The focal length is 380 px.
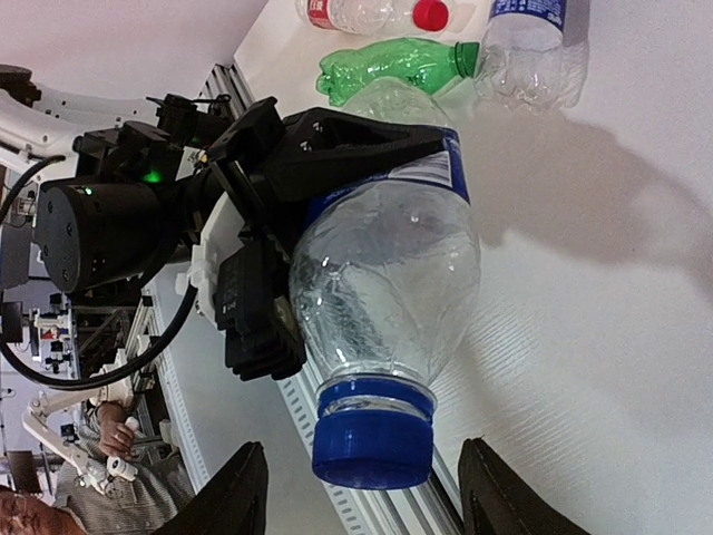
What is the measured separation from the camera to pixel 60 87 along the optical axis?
0.530 m

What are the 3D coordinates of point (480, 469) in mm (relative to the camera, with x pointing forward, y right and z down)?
(76, 28, 47)

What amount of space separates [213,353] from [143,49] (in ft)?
1.924

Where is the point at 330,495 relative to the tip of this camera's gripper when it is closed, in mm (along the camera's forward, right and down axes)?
(287, -33, 209)

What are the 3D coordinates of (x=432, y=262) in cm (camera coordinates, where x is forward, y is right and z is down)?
(10.7, 2.1, -0.1)

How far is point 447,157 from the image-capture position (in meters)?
0.153

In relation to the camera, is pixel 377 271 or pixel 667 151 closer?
pixel 377 271

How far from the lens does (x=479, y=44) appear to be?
10.64 inches

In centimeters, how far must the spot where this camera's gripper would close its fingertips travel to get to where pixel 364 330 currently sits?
3.7

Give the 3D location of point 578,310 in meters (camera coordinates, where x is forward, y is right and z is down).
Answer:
(0.232, 0.152, 0.031)

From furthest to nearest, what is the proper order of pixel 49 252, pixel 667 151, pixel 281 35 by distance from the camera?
pixel 281 35 > pixel 667 151 > pixel 49 252

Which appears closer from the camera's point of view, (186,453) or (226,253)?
(226,253)

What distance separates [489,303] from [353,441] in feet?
0.750

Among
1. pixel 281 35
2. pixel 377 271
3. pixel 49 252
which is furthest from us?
pixel 281 35

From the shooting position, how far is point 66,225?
0.148 meters

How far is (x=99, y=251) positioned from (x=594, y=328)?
299 millimetres

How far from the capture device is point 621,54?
0.678 feet

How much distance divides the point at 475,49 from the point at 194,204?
248 mm

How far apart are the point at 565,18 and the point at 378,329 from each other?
1.009 feet

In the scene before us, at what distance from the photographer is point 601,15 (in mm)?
213

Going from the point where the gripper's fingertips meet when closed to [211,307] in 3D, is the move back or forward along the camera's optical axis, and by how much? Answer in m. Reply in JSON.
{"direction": "forward", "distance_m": 0.041}

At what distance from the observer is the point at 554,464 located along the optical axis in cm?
23.0

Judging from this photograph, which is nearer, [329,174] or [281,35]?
[329,174]

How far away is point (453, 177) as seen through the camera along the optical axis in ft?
0.466

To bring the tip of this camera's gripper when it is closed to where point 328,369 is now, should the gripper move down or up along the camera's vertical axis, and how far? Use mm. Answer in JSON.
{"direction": "up", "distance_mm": 26}

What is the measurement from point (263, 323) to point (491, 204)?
220mm

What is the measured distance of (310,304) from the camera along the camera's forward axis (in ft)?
0.360
